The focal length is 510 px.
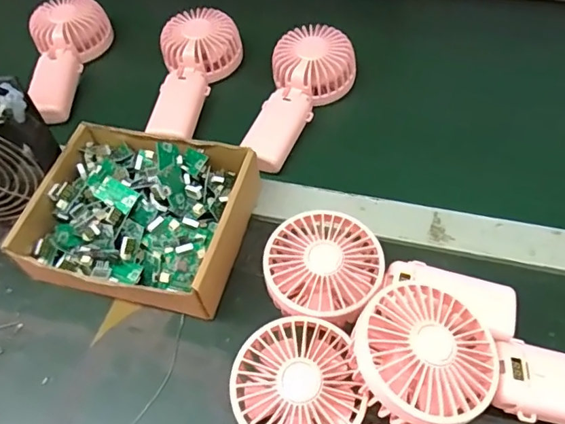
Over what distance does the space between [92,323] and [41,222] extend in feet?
0.298

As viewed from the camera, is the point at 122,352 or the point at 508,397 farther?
the point at 122,352

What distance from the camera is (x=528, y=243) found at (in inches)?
16.06

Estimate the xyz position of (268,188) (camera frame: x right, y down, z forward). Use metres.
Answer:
(-0.012, -0.021, 0.463)

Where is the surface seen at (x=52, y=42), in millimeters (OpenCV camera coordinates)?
(-257, -190, 580)

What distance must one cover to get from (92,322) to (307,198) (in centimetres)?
20.5

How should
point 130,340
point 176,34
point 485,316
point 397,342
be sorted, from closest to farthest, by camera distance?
point 397,342
point 485,316
point 130,340
point 176,34

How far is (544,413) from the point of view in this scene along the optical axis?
30.8 cm

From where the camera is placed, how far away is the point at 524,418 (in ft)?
1.014

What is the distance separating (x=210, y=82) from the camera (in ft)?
1.820

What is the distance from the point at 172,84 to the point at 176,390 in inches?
12.10

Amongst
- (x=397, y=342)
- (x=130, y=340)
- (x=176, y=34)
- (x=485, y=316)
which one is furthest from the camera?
(x=176, y=34)

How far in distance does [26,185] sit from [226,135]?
19.9 cm

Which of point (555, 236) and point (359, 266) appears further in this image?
point (555, 236)

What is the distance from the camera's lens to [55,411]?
14.60 inches

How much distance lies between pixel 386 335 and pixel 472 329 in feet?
0.205

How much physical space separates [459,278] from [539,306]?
0.217 ft

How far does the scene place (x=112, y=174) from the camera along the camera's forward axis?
0.416 meters

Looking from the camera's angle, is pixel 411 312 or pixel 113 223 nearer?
pixel 411 312

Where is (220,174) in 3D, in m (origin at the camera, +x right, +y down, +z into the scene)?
(-0.051, -0.031, 0.423)

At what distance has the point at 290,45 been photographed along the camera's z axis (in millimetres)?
530

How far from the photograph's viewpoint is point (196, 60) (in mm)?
541

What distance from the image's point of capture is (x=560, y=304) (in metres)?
0.376
